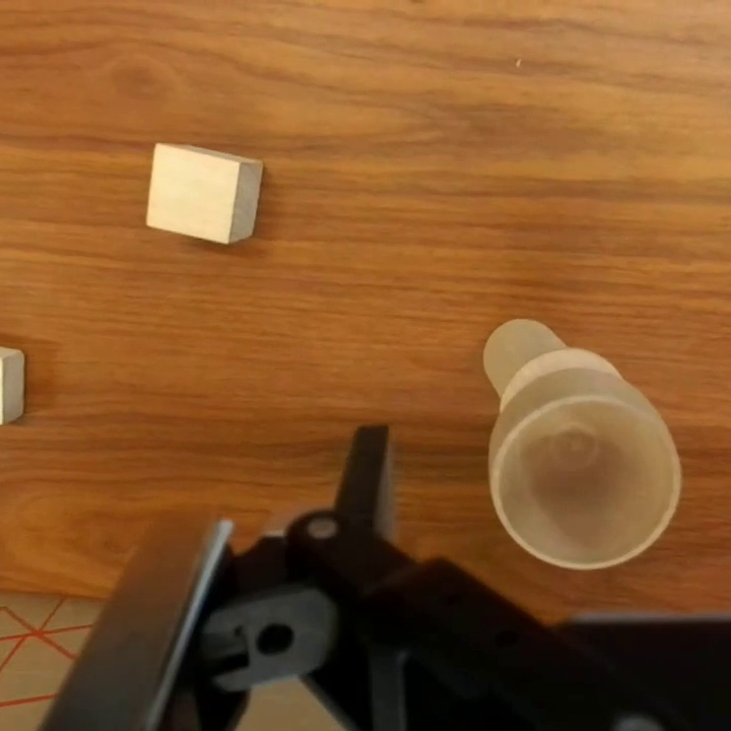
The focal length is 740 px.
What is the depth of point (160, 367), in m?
0.312
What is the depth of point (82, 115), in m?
0.287
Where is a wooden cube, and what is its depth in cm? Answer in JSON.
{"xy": [206, 181], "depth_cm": 26.3}
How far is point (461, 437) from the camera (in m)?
0.314
